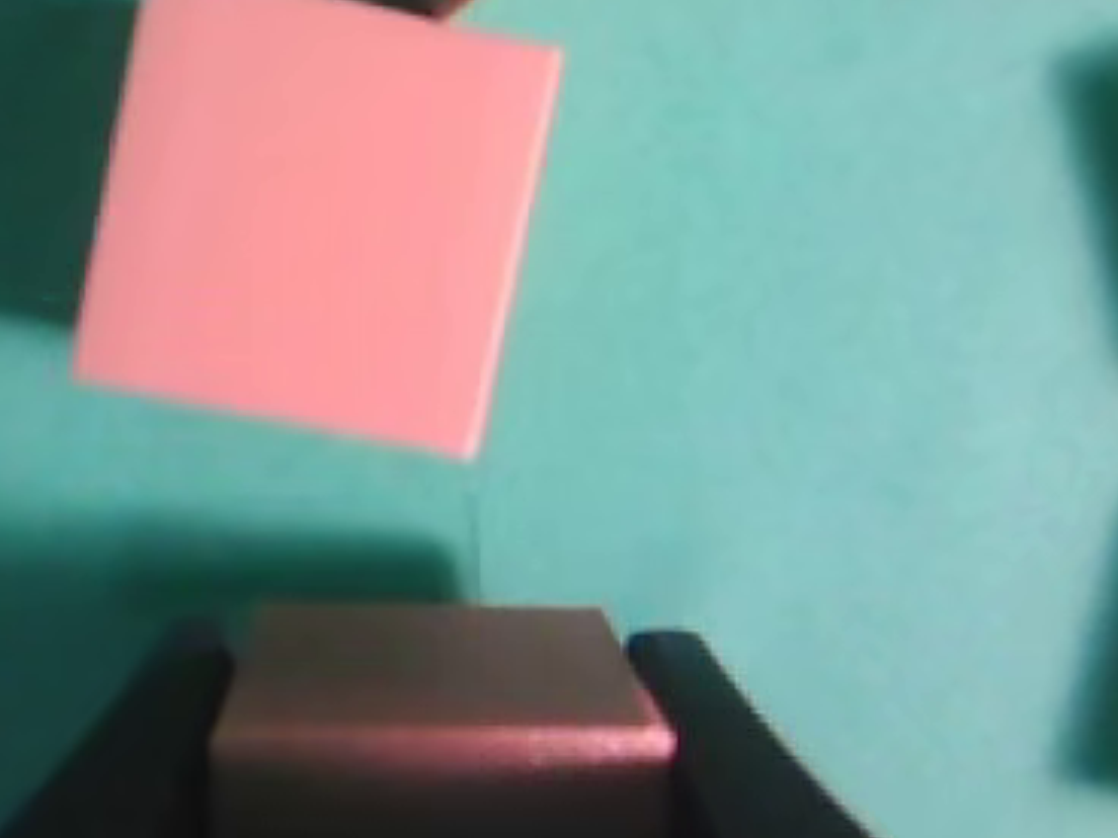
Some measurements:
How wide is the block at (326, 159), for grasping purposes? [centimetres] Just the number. 2.9
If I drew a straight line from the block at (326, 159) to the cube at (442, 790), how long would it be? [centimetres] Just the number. 4.3
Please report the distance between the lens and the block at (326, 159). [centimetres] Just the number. 10.4
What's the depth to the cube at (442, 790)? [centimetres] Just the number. 9.6
